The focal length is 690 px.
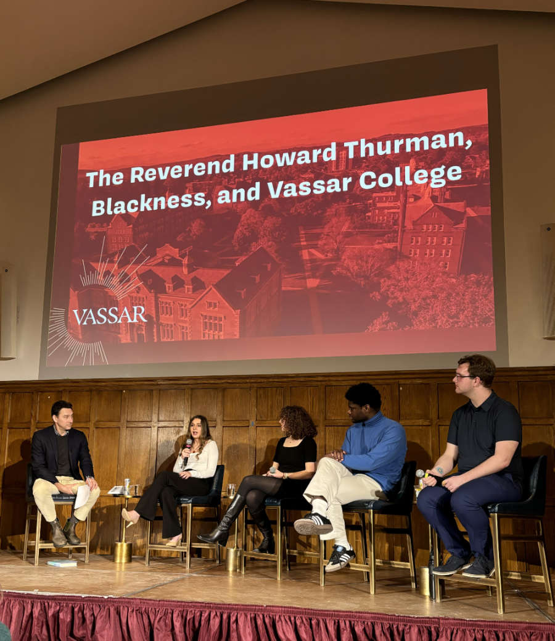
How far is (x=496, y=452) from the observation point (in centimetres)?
342

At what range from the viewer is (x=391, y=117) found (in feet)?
19.4

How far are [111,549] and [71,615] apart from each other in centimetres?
258

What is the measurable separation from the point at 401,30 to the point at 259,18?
1395 mm

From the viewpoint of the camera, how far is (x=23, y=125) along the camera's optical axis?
282 inches

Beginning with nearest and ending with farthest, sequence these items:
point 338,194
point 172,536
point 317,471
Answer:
1. point 317,471
2. point 172,536
3. point 338,194

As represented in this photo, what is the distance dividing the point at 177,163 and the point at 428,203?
2390mm

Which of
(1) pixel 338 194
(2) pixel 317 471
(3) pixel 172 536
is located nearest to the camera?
(2) pixel 317 471

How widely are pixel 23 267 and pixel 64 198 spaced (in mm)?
795

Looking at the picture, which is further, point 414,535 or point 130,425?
point 130,425

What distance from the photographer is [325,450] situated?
558 cm

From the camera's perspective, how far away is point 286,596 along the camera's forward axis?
3555 mm

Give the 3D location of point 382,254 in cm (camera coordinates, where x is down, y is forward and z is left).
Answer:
(-55, 570, -87)

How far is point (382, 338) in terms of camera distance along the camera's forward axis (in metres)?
5.57

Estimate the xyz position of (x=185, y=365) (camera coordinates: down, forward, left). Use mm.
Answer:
(393, 6055, 811)

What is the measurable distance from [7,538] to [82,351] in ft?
5.83

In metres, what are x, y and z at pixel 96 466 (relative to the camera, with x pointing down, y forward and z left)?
(1.29, 6.07, 1.60)

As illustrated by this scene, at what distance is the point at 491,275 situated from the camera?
540 centimetres

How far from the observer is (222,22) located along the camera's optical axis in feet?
21.9

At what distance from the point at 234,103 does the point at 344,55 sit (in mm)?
1095

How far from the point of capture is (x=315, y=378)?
5.66 meters

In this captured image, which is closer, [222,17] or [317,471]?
[317,471]
